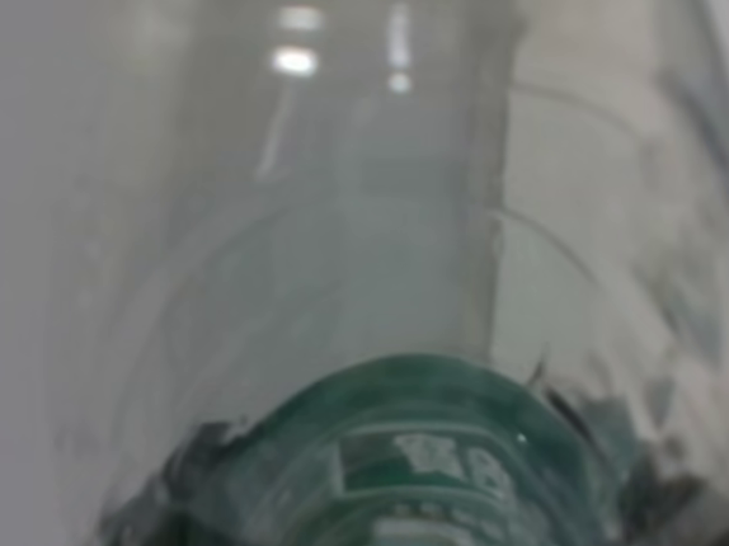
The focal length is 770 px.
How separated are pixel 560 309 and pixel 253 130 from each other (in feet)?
0.426

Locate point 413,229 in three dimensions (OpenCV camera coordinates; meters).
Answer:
(0.017, -0.016, 0.273)

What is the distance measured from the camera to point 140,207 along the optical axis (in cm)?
28.6

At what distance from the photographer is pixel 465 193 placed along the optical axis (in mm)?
272

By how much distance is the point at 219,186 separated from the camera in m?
0.288

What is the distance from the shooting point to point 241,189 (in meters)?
0.288

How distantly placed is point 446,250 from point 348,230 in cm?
3.6

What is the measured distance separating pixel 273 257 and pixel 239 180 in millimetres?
34

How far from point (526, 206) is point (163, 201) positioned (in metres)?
0.132

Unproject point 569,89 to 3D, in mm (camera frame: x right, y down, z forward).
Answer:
(70, -63, 264)

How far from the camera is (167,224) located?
28.5 centimetres

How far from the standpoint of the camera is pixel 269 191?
0.940ft

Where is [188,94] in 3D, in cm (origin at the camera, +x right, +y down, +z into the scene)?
(-6.5, -6.6, 28.9)

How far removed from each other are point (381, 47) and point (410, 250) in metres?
0.077

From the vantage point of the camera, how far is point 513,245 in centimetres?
26.5

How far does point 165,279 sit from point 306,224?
54 millimetres

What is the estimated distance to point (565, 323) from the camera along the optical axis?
0.254 meters

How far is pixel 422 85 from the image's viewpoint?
28.1 cm
